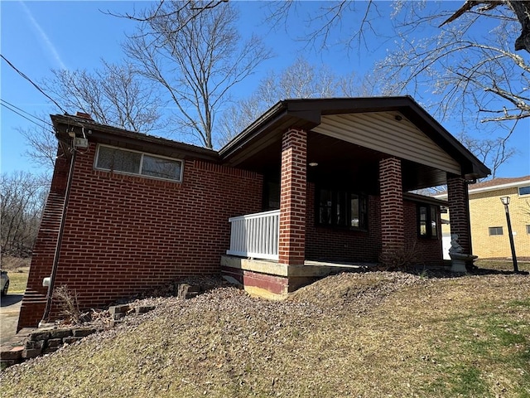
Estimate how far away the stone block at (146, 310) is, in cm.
548.8
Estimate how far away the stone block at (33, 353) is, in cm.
455.1
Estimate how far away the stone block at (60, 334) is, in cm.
482.4
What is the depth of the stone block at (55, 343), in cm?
472.7
